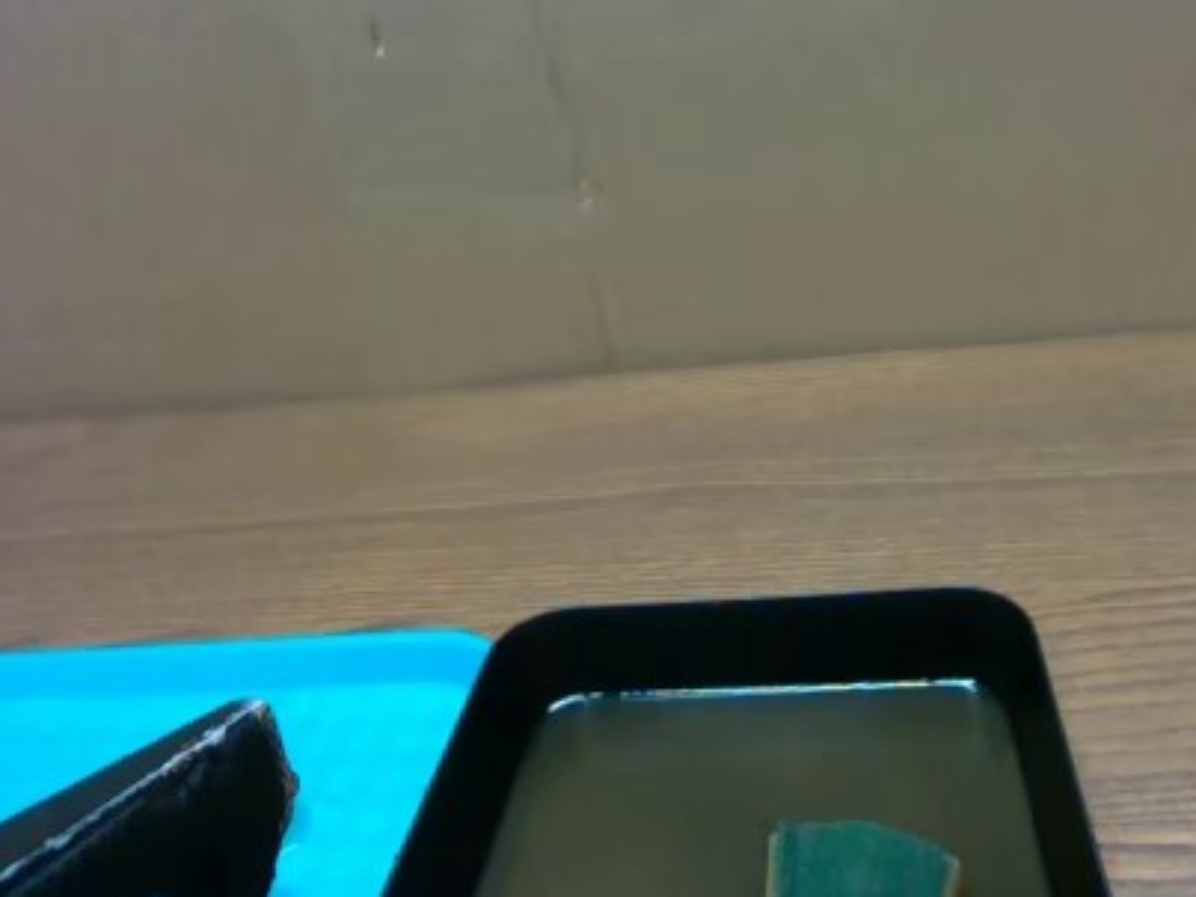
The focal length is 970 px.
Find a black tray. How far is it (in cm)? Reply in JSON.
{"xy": [675, 726], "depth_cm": 34.4}
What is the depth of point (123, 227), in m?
0.63
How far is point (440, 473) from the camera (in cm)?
55.2
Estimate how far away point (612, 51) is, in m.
0.56
